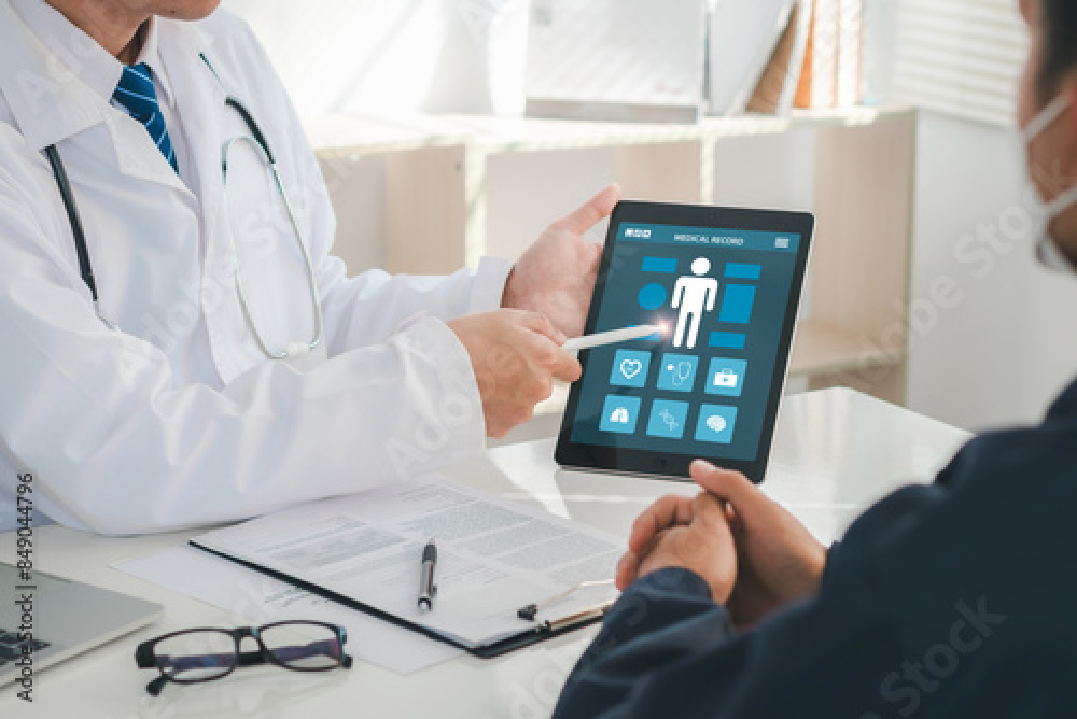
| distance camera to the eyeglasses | 1.48 m. |
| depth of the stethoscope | 1.95 m. |
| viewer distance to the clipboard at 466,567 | 1.61 m. |
